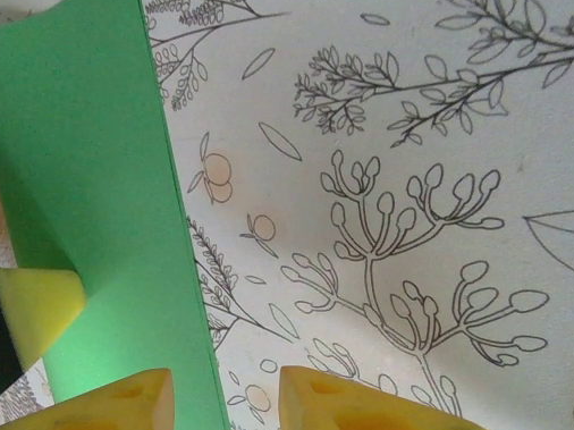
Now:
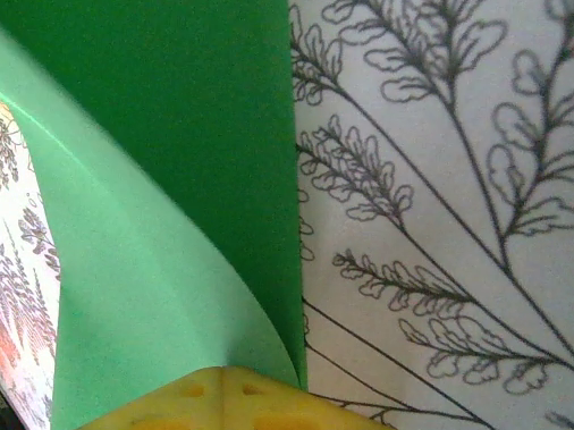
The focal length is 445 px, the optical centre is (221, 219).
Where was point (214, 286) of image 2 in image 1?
[103, 290]
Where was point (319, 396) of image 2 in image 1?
on the gripper
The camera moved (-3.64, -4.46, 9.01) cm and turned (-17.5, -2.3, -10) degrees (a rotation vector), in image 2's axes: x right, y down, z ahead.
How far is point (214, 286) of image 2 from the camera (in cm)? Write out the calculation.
In image 1: (103, 290)
Lens distortion: small
Corrected for the turn = (103, 290) rotated by (17.5, 2.3, 10) degrees = (123, 134)
Parallax in y = 134 - 286 = -152 px
Pixels from centre = 134 - 219 = -85 px
Depth = (focal length * move down - pixels from centre * move ahead) / parallax = (445 * (-4.46) - (-85) * 9.01) / (-152) = (-1984.7 - (-765.85)) / (-152) = -1218.85 / (-152) = 8.0 cm
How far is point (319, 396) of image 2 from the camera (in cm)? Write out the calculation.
In image 1: it moves with the camera, so can't triangulate
Estimated depth ~ 7.5 cm
